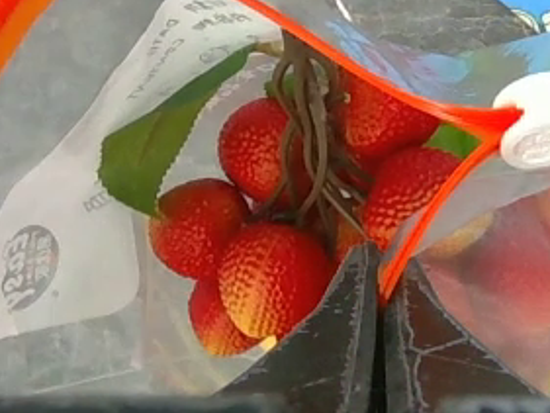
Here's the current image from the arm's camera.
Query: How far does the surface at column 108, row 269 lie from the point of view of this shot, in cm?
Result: That's 25.5 cm.
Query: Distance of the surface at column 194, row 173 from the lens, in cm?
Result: Somewhere near 26.7 cm.
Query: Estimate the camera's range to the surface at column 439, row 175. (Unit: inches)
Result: Close to 8.8 in.
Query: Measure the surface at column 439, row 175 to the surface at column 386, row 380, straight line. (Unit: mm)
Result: They're about 142 mm apart.
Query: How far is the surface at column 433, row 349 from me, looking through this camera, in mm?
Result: Approximately 92 mm.
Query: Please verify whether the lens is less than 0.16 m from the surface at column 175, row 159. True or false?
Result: False
